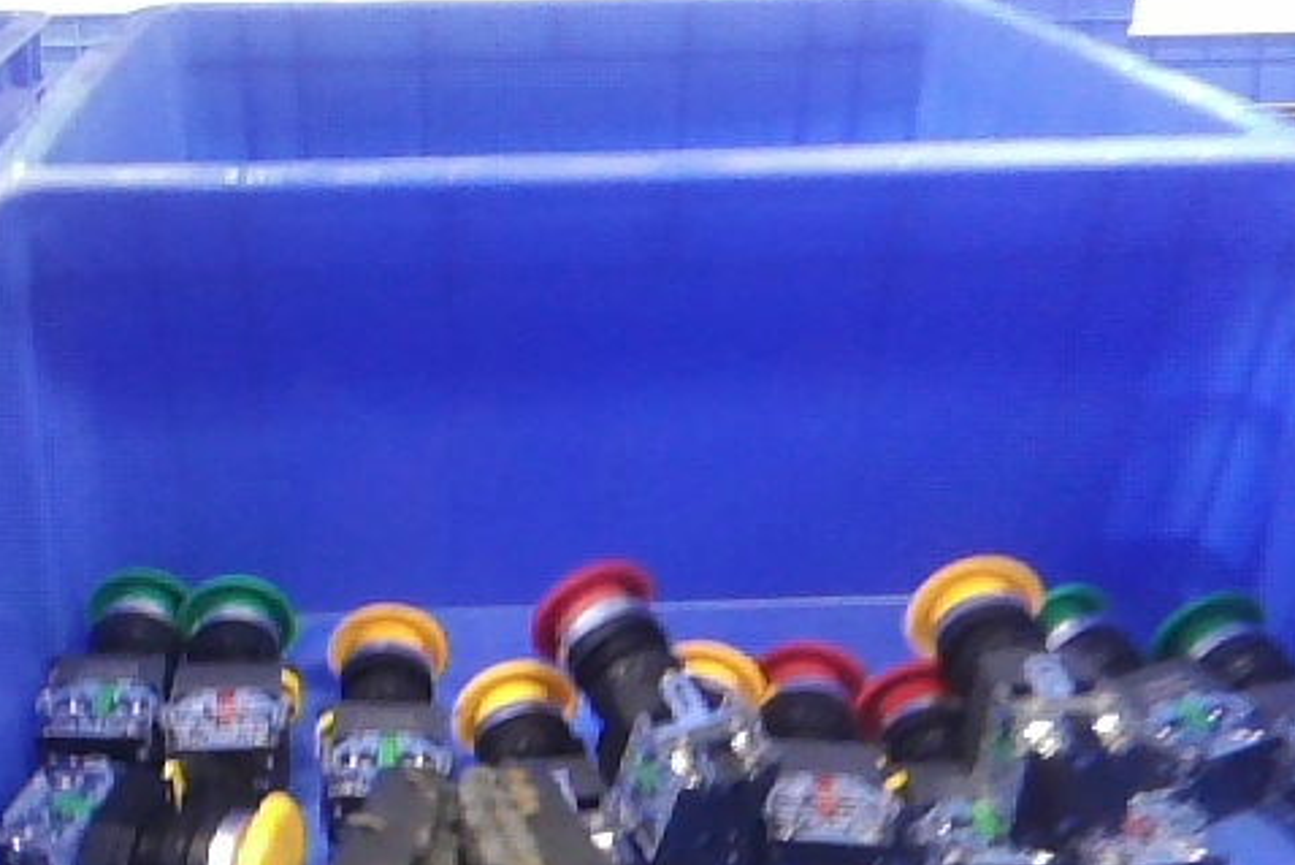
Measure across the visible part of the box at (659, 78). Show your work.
Actual size ≈ 43.7 cm
Edges: (60, 81), (1166, 77)
Size in pixels = √((1166 − 60)² + (81 − 77)²) = 1106 px
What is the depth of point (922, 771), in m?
0.373
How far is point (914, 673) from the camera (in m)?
0.402
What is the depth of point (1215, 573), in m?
0.467
